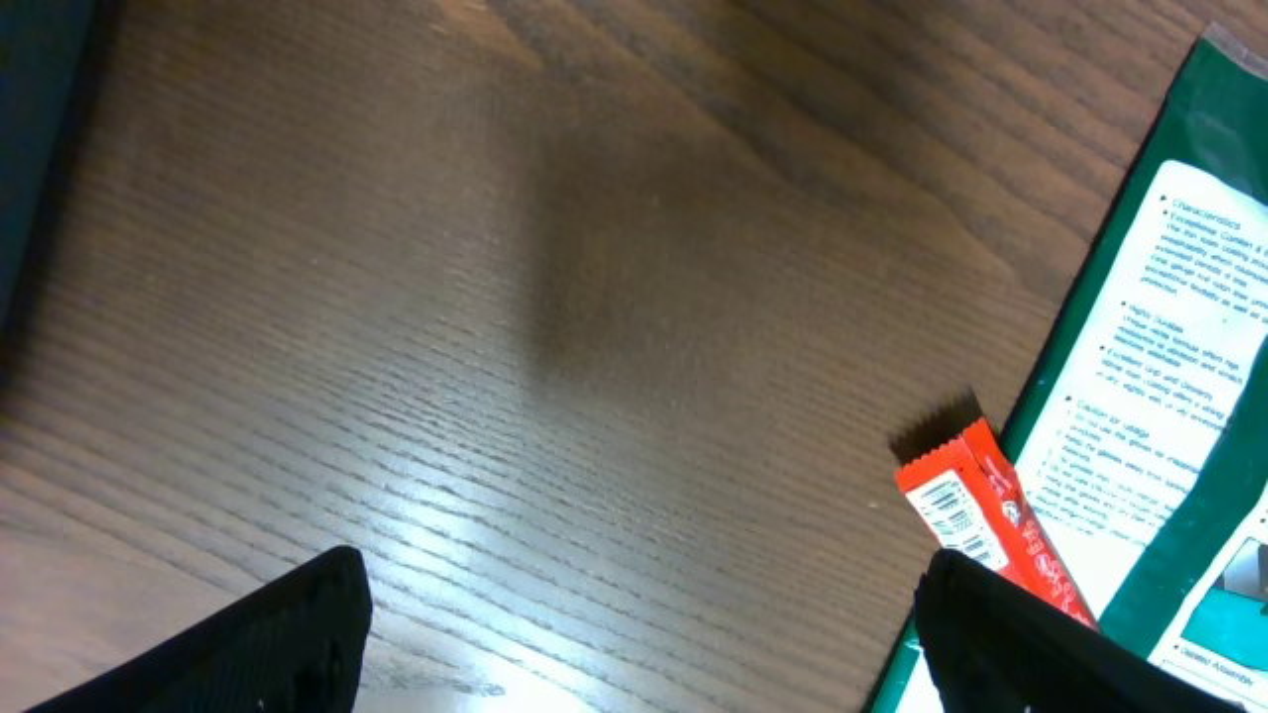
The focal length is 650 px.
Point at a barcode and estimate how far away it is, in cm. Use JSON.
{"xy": [944, 504], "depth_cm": 19.2}
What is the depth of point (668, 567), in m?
0.205
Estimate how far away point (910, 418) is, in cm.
20.5
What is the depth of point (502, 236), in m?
0.191
